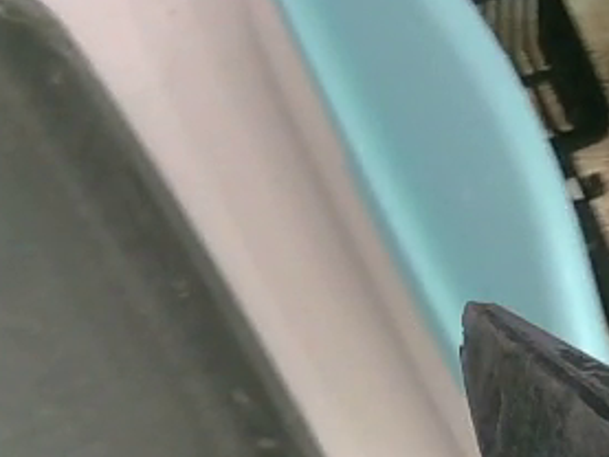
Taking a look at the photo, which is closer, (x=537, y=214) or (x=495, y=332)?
(x=495, y=332)

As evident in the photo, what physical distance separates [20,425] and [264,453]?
0.381 feet

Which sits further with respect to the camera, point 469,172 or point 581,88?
point 581,88

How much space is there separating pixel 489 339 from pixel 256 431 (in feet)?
0.94

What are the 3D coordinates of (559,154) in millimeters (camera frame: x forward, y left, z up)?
(533, -152, 45)

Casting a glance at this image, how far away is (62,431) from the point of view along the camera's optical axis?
398 mm

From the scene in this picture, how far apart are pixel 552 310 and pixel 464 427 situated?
104 millimetres

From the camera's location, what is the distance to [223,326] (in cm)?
38.7

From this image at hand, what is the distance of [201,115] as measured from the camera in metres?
0.47

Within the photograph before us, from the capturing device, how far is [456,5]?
353 mm

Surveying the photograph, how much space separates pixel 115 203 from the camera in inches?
16.37

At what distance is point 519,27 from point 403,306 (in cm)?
22.9

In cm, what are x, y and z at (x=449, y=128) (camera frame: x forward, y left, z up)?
(36.5, -6.0, 4.2)

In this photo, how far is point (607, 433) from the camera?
0.317 ft

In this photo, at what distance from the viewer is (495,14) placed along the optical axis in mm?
543

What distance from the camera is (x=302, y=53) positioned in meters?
0.40

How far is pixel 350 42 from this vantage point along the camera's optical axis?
1.274ft

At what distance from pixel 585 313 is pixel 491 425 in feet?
0.78

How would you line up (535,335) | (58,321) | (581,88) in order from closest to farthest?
1. (535,335)
2. (58,321)
3. (581,88)

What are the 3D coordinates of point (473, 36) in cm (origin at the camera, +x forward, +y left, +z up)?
(35.1, -6.7, 7.7)

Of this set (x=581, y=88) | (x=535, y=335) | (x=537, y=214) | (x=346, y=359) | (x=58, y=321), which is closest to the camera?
(x=535, y=335)

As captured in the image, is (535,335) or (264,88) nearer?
(535,335)
